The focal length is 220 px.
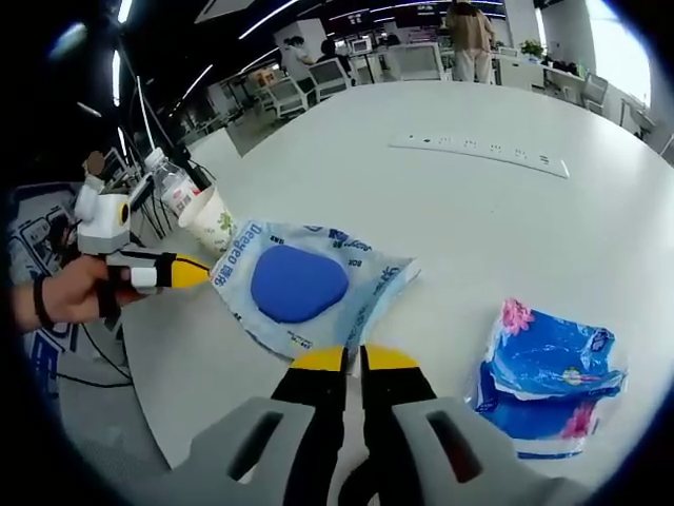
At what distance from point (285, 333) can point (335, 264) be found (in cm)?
7.5

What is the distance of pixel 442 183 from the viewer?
242 millimetres

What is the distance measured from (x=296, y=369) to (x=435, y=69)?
90.55 inches

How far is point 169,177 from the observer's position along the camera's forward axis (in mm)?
221

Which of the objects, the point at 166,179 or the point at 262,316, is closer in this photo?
the point at 262,316

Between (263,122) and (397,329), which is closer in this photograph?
(397,329)

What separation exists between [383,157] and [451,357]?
0.283m

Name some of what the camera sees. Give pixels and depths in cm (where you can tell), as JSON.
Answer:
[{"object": "paper cup", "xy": [212, 220], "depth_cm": 22.8}, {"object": "white power strip", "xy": [479, 152], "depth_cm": 26.4}, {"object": "wipes packet", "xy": [305, 283], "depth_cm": 19.5}, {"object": "blue tissue pack", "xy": [550, 377]}]

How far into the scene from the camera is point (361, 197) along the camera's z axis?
0.267m

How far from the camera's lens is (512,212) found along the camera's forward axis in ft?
0.610

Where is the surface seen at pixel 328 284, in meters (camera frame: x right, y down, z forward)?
(-0.017, 0.032, 0.188)

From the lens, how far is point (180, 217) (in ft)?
0.757

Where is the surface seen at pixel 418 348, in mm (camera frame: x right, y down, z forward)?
(50, 73, 142)

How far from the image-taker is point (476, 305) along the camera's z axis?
146mm

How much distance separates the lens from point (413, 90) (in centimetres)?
57.1

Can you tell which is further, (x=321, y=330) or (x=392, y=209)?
(x=392, y=209)

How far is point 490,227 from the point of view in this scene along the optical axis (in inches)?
7.29

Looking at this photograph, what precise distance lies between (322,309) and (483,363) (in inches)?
4.97
